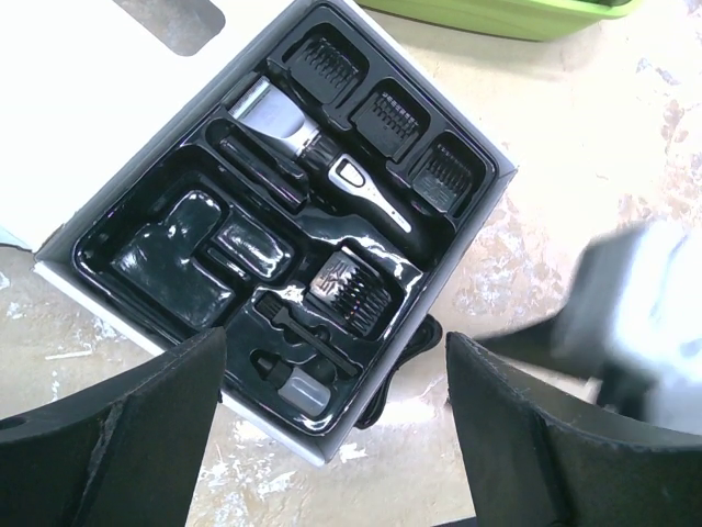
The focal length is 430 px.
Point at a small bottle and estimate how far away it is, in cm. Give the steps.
Location: (296, 387)
Opposite edges: (257, 359), (325, 407)
Size in pixels = √((325 - 257)² + (407 - 359)²) = 83 px
True size ≈ 5.5 cm
Depth = focal length × true size / size in pixels = 430 × 5.5 / 83 = 28.5 cm
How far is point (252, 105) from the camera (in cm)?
29.9
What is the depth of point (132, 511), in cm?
8.6
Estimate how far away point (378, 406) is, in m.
0.333
